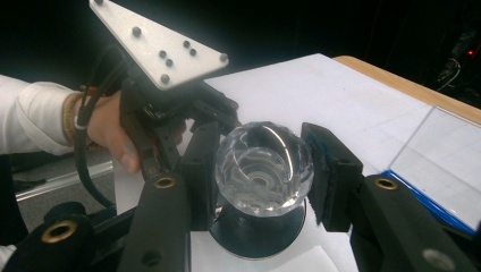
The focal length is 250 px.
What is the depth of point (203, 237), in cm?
23.8
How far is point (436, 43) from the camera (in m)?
1.263
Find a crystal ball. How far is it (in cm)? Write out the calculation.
Pixel: (262, 161)
Opposite edges: (216, 168), (312, 168)
Apparent size = 312 - 216 = 96 px
Physical size: about 3.3 cm
Depth = focal length * physical size / apparent size = 250 * 3.3 / 96 = 8.6 cm
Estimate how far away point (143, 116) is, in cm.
19.7
